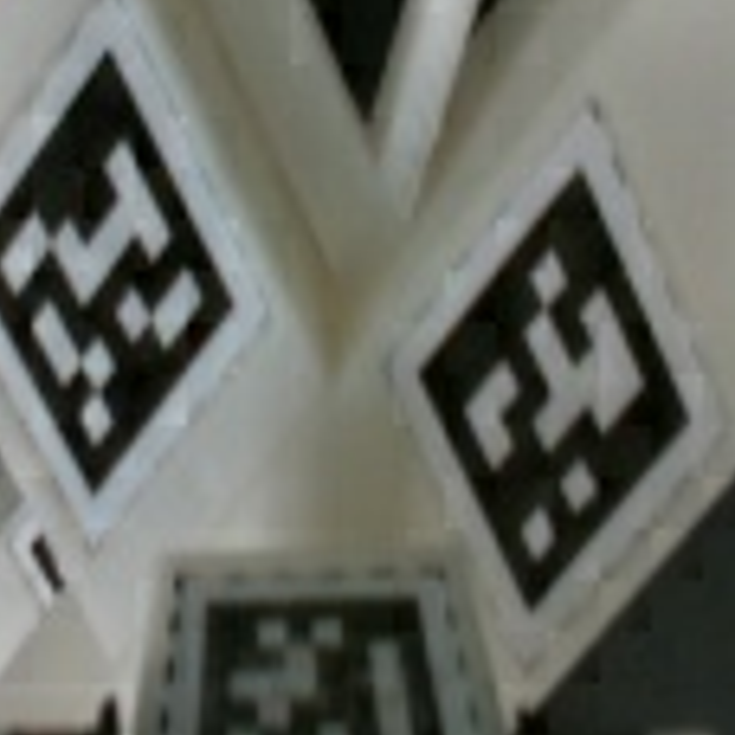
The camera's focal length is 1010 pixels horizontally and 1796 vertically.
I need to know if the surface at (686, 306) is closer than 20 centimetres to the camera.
Yes.
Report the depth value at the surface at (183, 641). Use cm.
Approximately 8.7 centimetres.
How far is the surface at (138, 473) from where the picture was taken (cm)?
Approximately 11.7 centimetres.
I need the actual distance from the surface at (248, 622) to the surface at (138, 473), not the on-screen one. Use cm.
Approximately 3.3 centimetres.
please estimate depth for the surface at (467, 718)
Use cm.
Approximately 8.5 centimetres.
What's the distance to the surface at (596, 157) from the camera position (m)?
Approximately 0.118 metres.
